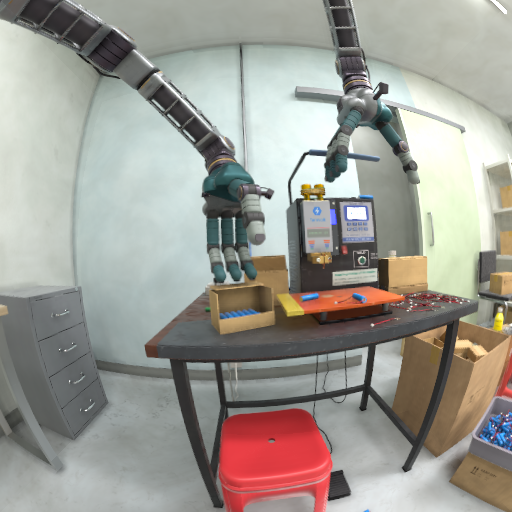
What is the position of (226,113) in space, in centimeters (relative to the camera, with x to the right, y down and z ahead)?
(-21.7, -105.1, 144.4)

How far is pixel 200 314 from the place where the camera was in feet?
2.04

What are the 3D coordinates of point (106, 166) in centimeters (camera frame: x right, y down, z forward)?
(-117.3, -70.2, 142.4)

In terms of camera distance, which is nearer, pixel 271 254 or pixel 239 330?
pixel 239 330

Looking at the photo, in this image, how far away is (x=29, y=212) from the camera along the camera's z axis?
3.094ft

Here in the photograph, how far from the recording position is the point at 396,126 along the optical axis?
249.7 centimetres

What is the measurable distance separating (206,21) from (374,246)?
2.06 metres

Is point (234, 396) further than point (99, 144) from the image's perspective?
No

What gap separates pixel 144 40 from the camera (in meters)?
1.16

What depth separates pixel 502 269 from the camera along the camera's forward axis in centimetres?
155.3

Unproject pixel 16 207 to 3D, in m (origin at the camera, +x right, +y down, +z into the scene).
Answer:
(-1.481, -0.300, 0.821)

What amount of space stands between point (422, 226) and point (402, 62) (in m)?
1.78

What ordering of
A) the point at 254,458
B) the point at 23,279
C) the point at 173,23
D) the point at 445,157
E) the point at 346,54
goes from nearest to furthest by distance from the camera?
the point at 254,458 < the point at 346,54 < the point at 23,279 < the point at 173,23 < the point at 445,157

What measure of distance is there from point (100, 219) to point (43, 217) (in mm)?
465

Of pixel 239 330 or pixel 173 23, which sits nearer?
pixel 239 330

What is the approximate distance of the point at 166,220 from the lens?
1448mm

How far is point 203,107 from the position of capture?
1.44 m

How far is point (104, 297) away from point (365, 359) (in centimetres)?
210.7

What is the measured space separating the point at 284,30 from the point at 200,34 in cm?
71.7

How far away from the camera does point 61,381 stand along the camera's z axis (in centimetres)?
70.9

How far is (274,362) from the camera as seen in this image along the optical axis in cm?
148.6

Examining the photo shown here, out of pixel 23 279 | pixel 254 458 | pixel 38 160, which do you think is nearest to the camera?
pixel 254 458

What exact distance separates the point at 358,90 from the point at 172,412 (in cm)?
166.7
